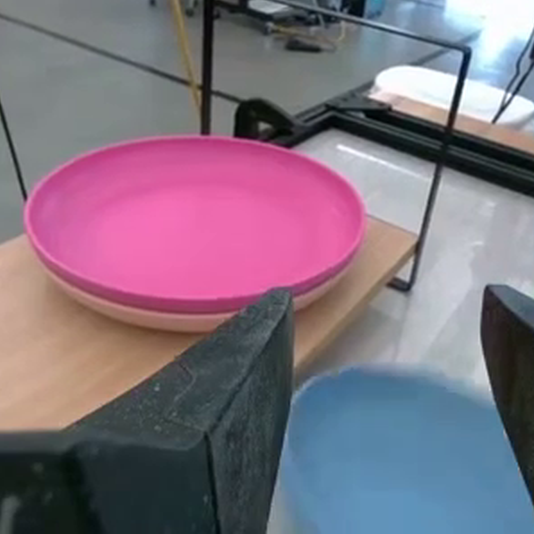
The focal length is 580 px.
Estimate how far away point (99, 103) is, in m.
2.732
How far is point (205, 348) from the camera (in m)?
0.077
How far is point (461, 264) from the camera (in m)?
0.476
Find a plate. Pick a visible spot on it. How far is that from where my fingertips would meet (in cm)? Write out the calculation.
Where the fingertips would meet: at (390, 318), depth ≈ 11.0 cm
Plate: at (178, 223), depth ≈ 37.6 cm
Forward = object depth − fingertip depth = 37.6 − 11.0 = 26.6 cm
Right of the fingertips ≈ -11.2 cm
Down from the fingertips ≈ -1.5 cm
Total distance = √(forward² + right² + down²) = √(26.6² + (-11.2)² + (-1.5)²) = 28.9 cm
